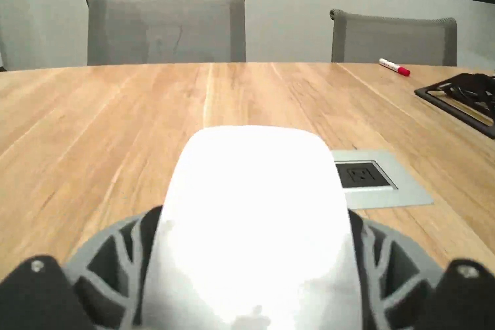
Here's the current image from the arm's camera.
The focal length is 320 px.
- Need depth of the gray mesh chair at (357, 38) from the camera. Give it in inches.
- Around 38.1 inches.
